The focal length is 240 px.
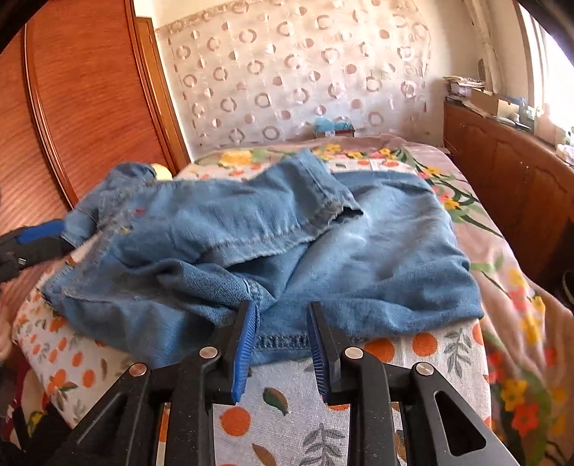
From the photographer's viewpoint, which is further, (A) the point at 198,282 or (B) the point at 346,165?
(B) the point at 346,165

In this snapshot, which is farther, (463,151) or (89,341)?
(463,151)

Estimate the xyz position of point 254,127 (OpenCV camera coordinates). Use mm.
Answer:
(-281, -943, 1979)

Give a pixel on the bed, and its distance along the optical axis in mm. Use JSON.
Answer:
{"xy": [324, 444], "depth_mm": 92}

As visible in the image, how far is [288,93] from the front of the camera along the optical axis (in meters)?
1.751

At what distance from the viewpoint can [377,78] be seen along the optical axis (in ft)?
4.983

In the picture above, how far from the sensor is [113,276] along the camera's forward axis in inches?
7.87

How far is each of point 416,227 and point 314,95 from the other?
6.223ft

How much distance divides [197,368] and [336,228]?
17.0cm

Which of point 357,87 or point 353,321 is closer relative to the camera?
point 353,321

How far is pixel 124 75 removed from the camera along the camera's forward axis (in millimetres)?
825

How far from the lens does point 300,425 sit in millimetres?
105

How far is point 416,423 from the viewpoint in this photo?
0.047 metres

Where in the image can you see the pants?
(267,248)

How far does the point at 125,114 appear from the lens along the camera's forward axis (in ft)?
2.961

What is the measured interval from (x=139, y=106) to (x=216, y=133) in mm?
1118

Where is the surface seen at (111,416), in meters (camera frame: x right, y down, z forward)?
(-0.052, 0.053, 0.040)

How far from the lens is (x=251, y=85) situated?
1748mm

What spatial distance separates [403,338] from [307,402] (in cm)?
7.6
